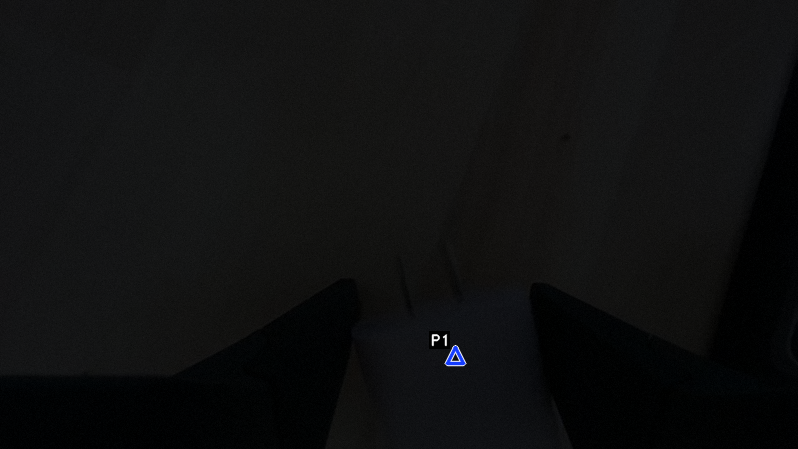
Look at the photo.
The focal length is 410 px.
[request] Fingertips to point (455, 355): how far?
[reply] Approx. 2.6 cm
